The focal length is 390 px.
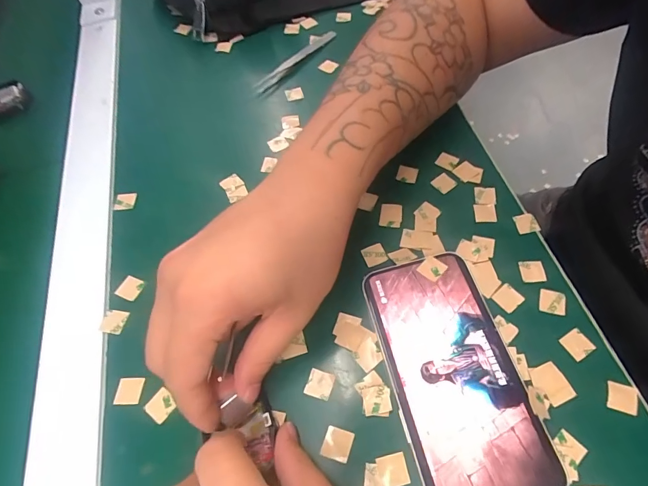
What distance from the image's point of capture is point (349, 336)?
0.246m

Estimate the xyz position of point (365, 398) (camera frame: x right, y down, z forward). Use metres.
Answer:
(0.025, 0.089, 0.225)

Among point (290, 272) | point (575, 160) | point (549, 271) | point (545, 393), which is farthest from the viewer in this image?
point (575, 160)

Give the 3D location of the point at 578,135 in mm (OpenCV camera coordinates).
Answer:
(834, -353, 1217)

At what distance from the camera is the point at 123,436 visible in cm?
23.5

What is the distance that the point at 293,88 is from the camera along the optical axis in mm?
370

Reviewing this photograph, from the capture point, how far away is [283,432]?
8.35 inches

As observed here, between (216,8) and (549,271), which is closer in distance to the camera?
(549,271)

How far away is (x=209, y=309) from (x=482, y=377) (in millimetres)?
152

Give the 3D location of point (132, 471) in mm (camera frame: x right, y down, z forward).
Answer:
(-103, 124, 225)

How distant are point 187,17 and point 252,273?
0.389m

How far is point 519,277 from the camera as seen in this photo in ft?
0.825

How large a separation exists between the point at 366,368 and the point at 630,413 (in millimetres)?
148

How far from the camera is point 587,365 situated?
218mm

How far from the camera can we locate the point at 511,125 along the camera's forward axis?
1.239 m

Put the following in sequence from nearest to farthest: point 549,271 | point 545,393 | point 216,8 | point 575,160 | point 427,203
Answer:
point 545,393 → point 549,271 → point 427,203 → point 216,8 → point 575,160

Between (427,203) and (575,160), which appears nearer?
(427,203)

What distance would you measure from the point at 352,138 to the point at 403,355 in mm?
128

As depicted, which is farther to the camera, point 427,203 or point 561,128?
point 561,128

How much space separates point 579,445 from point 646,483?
34mm

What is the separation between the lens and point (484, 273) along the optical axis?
255mm

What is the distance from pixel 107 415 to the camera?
242mm

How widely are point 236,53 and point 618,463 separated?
18.04 inches
